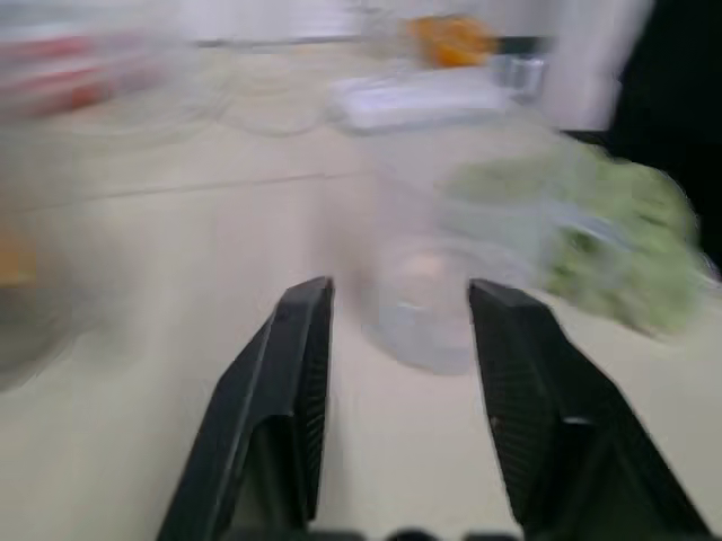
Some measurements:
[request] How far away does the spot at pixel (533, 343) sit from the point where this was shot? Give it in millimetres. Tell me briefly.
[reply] Close to 71 millimeters.
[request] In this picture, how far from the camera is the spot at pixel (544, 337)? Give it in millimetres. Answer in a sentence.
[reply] That's 72 millimeters.
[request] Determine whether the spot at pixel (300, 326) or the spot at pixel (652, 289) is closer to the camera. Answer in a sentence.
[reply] The spot at pixel (300, 326) is nearer.
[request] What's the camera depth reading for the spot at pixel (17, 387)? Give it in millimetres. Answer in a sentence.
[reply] I'd say 214 millimeters.
